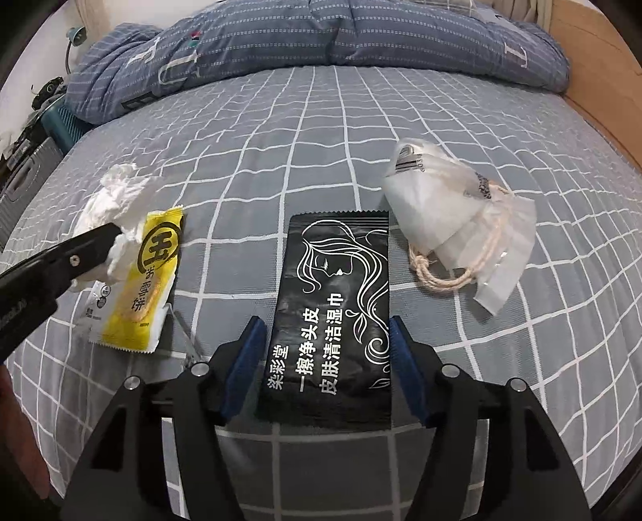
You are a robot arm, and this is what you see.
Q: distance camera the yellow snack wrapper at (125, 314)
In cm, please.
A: Roughly 11.3 cm.
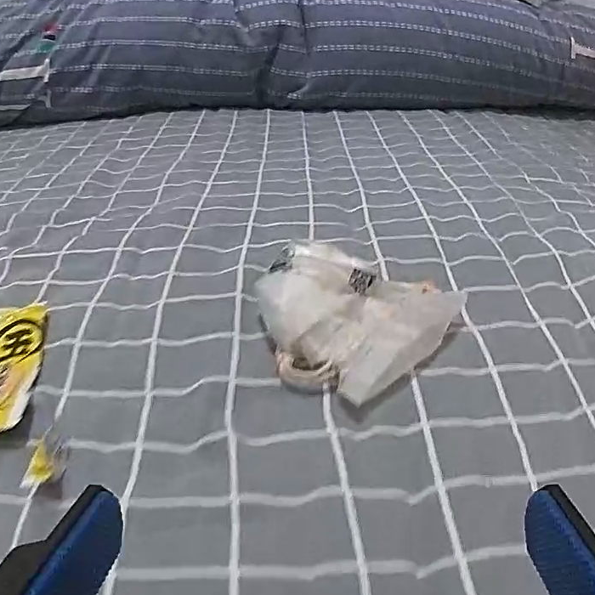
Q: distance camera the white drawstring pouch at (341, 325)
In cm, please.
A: Roughly 27.1 cm.
